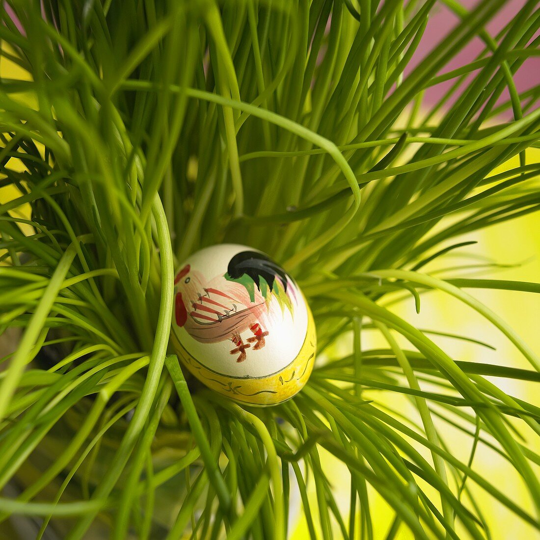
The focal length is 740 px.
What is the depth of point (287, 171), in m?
0.260
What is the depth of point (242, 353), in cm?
22.8
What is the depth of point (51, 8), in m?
0.231
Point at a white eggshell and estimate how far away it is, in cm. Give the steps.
Position in the image: (242, 325)
Endpoints: (197, 252), (287, 398)
Apparent span = sqrt((287 - 197)**2 + (398 - 252)**2) = 172 px
True span ~ 5.4 cm
Depth = focal length * true span / apparent span = 740 * 5.4 / 172 = 23.2 cm
